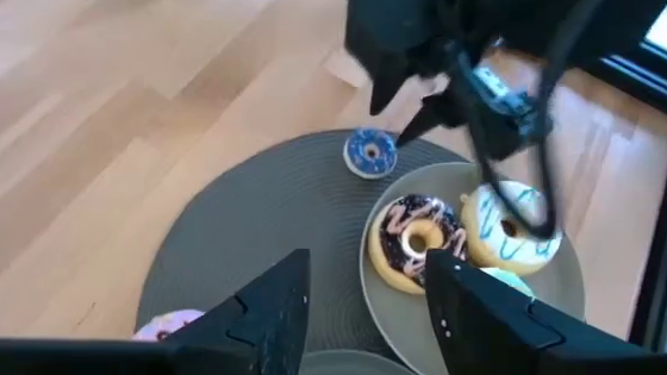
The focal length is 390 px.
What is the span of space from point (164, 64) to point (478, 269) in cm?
38.6

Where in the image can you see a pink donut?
[169,327]

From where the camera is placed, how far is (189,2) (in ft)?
1.405

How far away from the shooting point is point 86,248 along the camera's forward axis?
30.3cm

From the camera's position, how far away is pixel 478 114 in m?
0.240

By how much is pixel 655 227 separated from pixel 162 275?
0.479m

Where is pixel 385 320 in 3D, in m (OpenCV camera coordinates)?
(0.040, 0.105, 0.302)

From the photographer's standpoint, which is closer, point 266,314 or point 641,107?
point 266,314

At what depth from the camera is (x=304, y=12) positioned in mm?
444

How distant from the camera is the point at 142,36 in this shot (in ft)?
1.301

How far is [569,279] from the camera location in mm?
335

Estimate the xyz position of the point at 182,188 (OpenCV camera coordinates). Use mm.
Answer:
(-133, 1, 335)

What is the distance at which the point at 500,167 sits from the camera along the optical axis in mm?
397

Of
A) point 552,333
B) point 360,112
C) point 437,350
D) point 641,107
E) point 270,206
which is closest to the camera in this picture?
point 552,333

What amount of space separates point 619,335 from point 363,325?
0.766 ft

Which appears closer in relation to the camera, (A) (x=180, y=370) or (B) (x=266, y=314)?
(A) (x=180, y=370)

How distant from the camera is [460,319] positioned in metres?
0.082

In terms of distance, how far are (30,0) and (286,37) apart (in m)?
0.270
